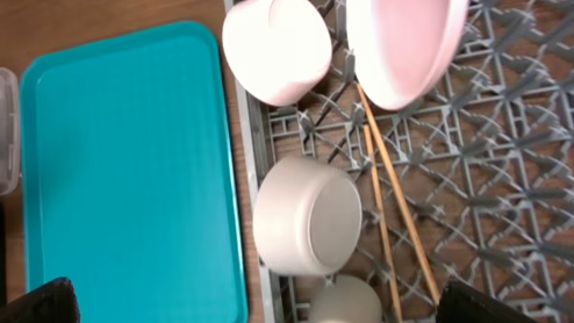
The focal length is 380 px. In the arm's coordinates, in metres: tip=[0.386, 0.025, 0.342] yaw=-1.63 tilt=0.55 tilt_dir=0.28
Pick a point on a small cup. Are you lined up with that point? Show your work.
Small cup: pixel (309, 207)
Where the gripper would land: (311, 227)
Error right in the picture: about -0.002 m
Error up in the picture: about 0.016 m
Picture right, in the arm's axes = (cos(yaw), sin(yaw)) = (cos(-1.63), sin(-1.63)) = (-0.059, -0.998)
Picture up, in the arm's axes = (-sin(yaw), cos(yaw)) = (0.998, -0.059)
Move = error right * picture right + error up * picture up = -0.002 * (-0.059, -0.998) + 0.016 * (0.998, -0.059) = (0.016, 0.001) m
Target = tip + move = (0.386, 0.025) + (0.016, 0.001) = (0.402, 0.026) m
Length of the move = sqrt(0.016^2 + 0.001^2) = 0.016 m
Lined up (within 0.02 m)? 0.016 < 0.02, so yes
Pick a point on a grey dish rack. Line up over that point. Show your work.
Grey dish rack: pixel (508, 144)
Where the gripper would land: (311, 227)
Error right in the picture: about 0.195 m
Error up in the picture: about 0.079 m
Picture right, in the arm's axes = (cos(yaw), sin(yaw)) = (cos(-1.63), sin(-1.63)) = (-0.059, -0.998)
Picture up, in the arm's axes = (-sin(yaw), cos(yaw)) = (0.998, -0.059)
Move = error right * picture right + error up * picture up = 0.195 * (-0.059, -0.998) + 0.079 * (0.998, -0.059) = (0.067, -0.199) m
Target = tip + move = (0.386, 0.025) + (0.067, -0.199) = (0.453, -0.174) m
Length of the move = sqrt(0.067^2 + (-0.199)^2) = 0.210 m
Lined up before moving (within 0.02 m)? 0.210 >= 0.02, so no
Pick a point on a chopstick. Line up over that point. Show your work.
Chopstick: pixel (433, 288)
Where the gripper would land: (311, 227)
Error right in the picture: about 0.115 m
Error up in the picture: about -0.067 m
Picture right, in the arm's axes = (cos(yaw), sin(yaw)) = (cos(-1.63), sin(-1.63)) = (-0.059, -0.998)
Picture up, in the arm's axes = (-sin(yaw), cos(yaw)) = (0.998, -0.059)
Move = error right * picture right + error up * picture up = 0.115 * (-0.059, -0.998) + (-0.067) * (0.998, -0.059) = (-0.074, -0.111) m
Target = tip + move = (0.386, 0.025) + (-0.074, -0.111) = (0.312, -0.086) m
Length of the move = sqrt((-0.074)^2 + (-0.111)^2) = 0.133 m
Lined up before moving (within 0.02 m)? 0.133 >= 0.02, so no
